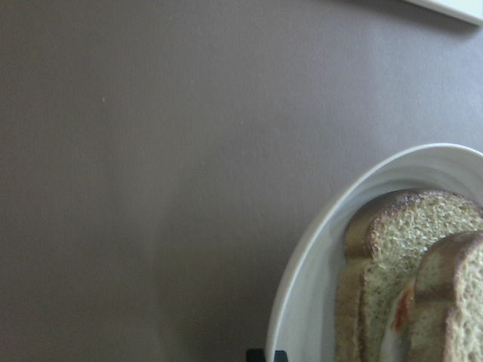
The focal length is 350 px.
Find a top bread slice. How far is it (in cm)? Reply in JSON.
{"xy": [393, 229], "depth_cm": 17.1}
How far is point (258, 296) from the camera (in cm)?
20.3
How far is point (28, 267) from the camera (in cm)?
16.1
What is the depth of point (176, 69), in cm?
19.8
